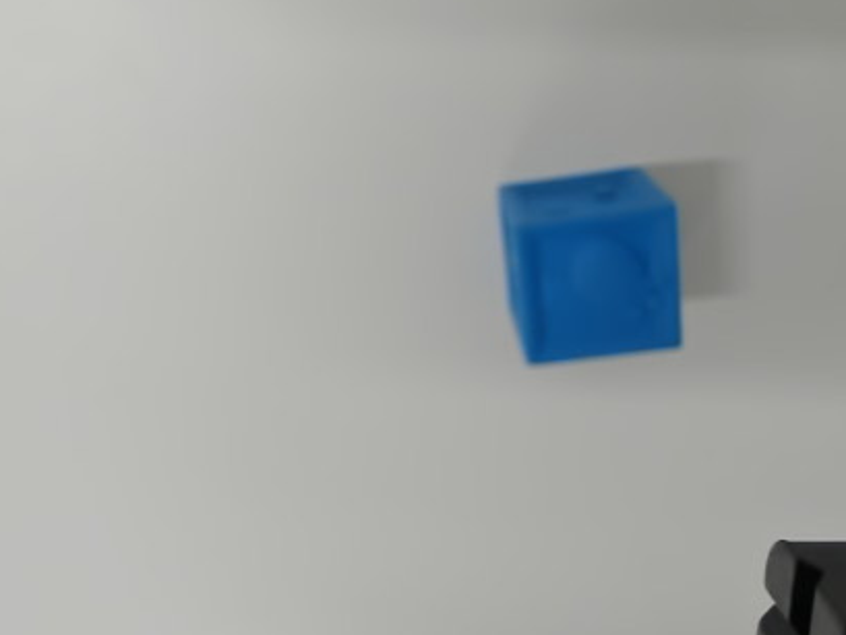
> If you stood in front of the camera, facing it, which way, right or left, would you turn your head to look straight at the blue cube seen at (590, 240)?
left
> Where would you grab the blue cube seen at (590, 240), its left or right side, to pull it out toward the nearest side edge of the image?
right
